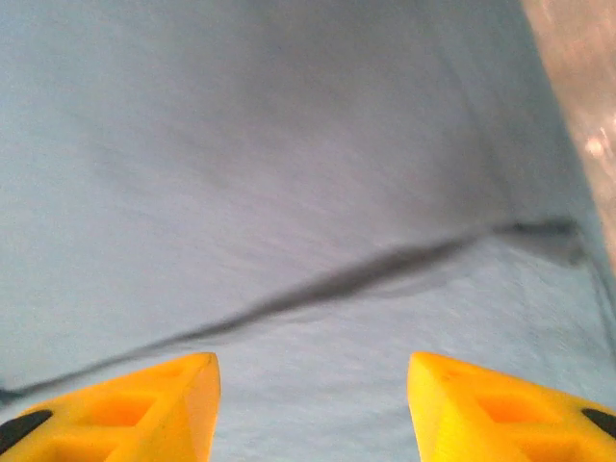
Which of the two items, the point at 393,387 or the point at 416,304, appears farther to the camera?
the point at 393,387

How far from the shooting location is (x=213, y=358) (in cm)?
8.8

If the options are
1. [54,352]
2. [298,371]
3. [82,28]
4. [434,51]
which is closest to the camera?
[434,51]

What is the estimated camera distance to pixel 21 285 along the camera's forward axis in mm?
212

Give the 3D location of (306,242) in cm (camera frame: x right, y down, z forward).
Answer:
(-0.2, 0.5, 13.9)

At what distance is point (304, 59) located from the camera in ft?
0.343

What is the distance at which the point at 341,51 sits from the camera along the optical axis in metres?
0.101

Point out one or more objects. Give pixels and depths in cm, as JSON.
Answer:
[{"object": "cloth", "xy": [289, 192], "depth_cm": 13.0}]

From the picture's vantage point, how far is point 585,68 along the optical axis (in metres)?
0.088

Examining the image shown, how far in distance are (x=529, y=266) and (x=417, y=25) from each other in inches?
3.18

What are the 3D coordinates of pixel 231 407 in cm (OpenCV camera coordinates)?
(-4.8, 10.6, 22.1)

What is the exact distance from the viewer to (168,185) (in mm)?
143

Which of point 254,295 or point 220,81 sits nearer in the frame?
point 220,81

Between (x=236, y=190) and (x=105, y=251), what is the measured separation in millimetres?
84

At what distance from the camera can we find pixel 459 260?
12.6cm

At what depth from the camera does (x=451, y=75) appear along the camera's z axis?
0.317 feet

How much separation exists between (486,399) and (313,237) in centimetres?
8.0

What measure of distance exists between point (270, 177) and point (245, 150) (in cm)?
1.2
